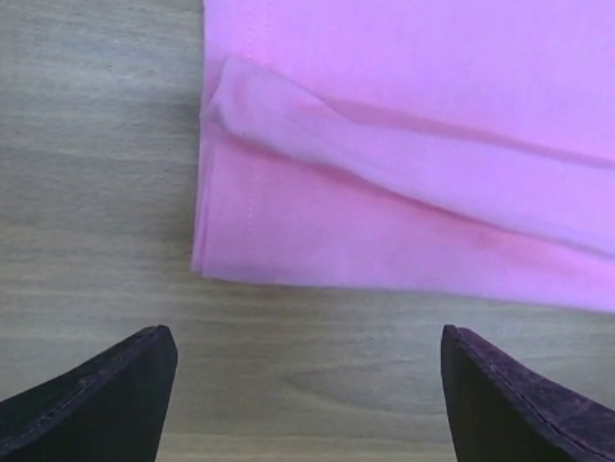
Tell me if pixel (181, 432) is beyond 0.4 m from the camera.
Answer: no
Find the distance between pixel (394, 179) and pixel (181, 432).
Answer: 0.128 m
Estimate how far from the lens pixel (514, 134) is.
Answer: 0.219 m
